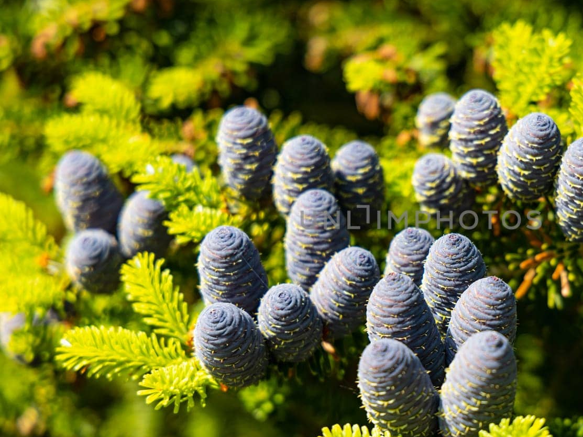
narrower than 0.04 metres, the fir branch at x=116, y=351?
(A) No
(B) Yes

B

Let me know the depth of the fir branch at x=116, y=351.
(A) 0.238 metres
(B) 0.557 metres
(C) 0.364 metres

B

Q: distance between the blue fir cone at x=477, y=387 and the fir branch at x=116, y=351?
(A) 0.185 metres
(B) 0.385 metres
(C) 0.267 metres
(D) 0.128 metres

A

